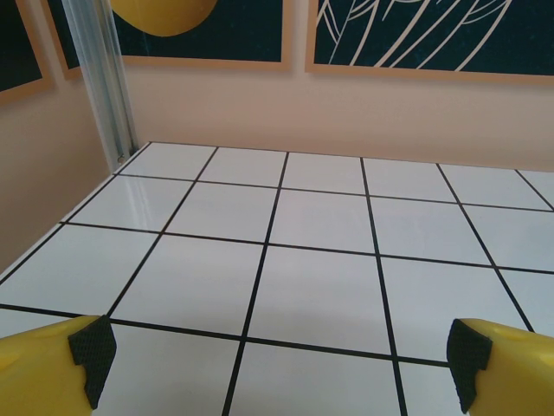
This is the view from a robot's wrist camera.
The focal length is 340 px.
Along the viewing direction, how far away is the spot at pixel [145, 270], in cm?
28.1 centimetres.

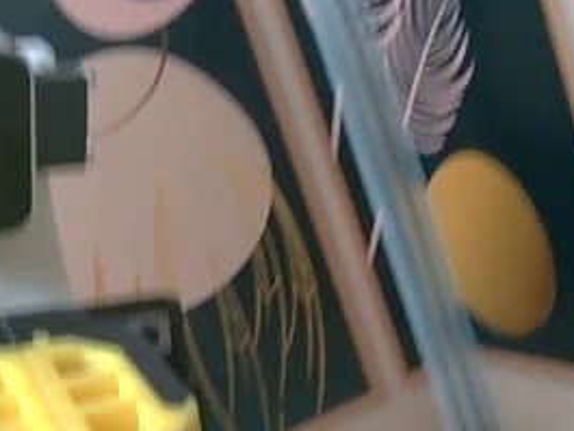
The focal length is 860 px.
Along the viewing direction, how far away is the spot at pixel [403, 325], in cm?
92.0 centimetres.

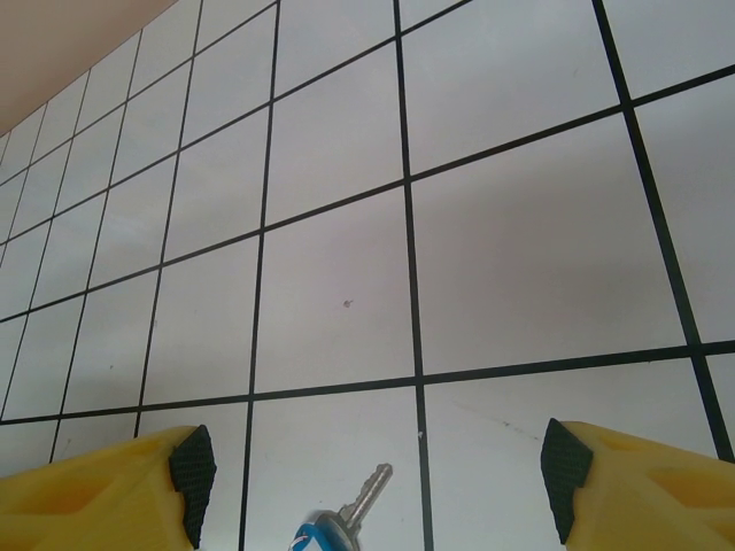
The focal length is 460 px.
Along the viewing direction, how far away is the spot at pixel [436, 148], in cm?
22.7 centimetres.

